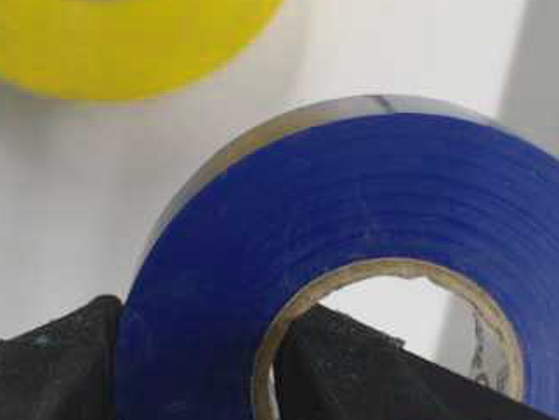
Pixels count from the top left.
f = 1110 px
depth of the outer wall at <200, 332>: 13.1 centimetres.
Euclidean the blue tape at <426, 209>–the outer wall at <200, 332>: 3.0 centimetres.
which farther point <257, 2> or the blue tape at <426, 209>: Point <257, 2>.
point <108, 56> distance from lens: 19.9 centimetres.
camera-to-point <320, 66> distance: 22.2 centimetres.
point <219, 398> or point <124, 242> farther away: Point <124, 242>.
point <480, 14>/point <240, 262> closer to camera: Point <240, 262>.
